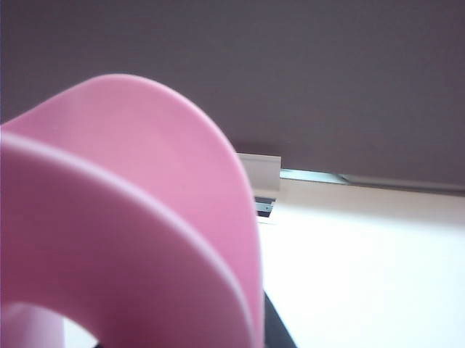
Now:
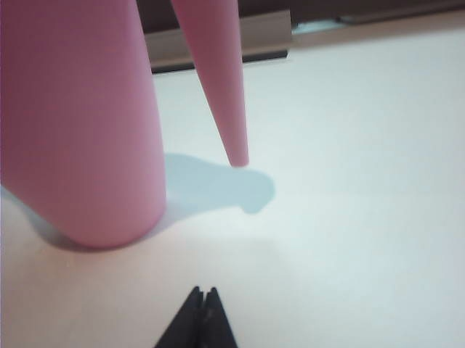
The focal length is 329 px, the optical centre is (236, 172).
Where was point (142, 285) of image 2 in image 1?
out of view
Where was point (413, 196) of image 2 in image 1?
out of view
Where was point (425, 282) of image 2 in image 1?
out of view
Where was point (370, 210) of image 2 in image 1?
out of view
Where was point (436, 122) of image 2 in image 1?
out of view
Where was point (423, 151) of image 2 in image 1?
out of view
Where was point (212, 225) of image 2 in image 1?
out of view
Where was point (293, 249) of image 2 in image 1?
out of view
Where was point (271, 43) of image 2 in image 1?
[256, 184]
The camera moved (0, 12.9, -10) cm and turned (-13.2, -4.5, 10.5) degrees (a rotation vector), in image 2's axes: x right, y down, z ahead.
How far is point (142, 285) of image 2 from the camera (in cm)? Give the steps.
Match in image 1: out of view, so can't triangulate
Depth ~ 21.5 cm
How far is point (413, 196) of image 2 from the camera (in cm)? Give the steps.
Match in image 1: out of view, so can't triangulate
Depth ~ 23.0 cm
